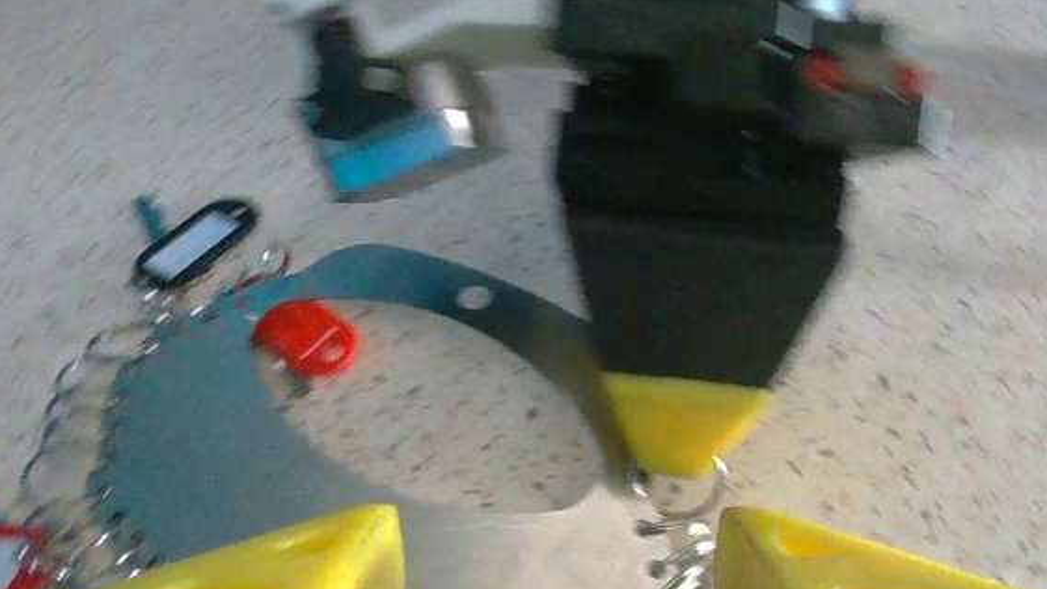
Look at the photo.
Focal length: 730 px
<question>i need the depth for the dark tag
a. 5.5 centimetres
b. 25.5 centimetres
c. 55.1 centimetres
d. 11.8 centimetres</question>
<answer>b.</answer>
<question>I'm curious how long the dark tag is.
a. 4.7 centimetres
b. 10.2 centimetres</question>
<answer>a.</answer>
